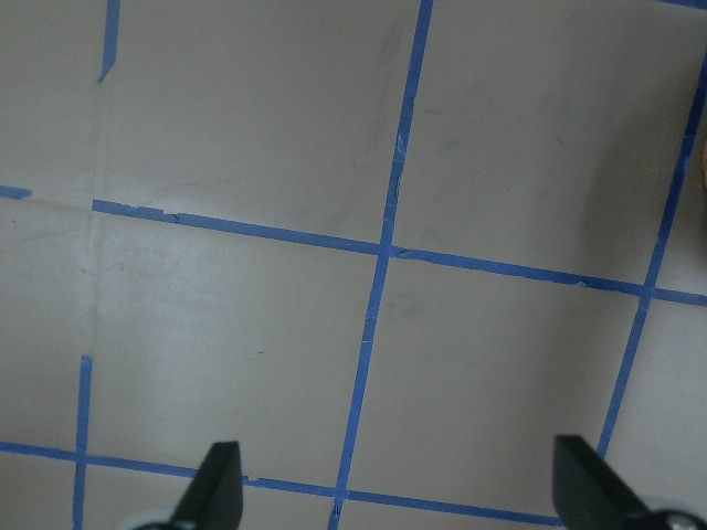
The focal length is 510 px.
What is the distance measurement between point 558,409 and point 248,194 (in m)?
0.340

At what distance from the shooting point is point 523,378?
467 millimetres

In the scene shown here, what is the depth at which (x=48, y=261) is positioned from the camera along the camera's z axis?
0.441m

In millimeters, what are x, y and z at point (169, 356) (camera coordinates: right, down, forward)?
(-166, 81, 459)

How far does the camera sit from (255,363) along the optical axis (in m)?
0.461

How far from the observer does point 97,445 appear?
47.6 centimetres

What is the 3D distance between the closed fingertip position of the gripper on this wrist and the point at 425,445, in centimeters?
34.2

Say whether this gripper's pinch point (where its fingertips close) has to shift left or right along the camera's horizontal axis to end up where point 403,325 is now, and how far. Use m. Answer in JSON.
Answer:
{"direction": "right", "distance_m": 0.031}

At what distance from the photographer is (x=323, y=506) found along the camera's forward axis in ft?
1.612

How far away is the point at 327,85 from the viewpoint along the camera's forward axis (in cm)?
41.4

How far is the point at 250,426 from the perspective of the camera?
1.553ft

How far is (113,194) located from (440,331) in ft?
0.996

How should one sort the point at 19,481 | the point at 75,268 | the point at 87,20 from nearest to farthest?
1. the point at 87,20
2. the point at 75,268
3. the point at 19,481

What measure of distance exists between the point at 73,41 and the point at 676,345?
0.575 metres

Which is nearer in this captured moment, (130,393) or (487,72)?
(487,72)

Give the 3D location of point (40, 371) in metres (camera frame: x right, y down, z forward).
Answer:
(-0.284, 0.096, 0.461)

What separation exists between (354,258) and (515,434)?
22.5 cm

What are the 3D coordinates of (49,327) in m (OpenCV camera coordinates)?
(-0.271, 0.055, 0.453)

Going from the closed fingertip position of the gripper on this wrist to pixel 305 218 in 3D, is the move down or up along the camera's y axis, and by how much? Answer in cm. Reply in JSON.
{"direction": "up", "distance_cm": 9.7}

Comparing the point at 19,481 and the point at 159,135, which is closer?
the point at 159,135

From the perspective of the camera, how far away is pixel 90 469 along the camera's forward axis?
1.578 feet

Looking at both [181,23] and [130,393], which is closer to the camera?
[181,23]

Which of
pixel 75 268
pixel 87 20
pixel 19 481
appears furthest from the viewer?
pixel 19 481

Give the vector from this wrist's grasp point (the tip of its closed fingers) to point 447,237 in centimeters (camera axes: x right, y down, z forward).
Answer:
(6.7, -8.1, 28.0)

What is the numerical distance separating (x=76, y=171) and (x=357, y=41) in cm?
25.4

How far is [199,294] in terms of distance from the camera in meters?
0.448

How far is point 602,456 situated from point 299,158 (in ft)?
1.290
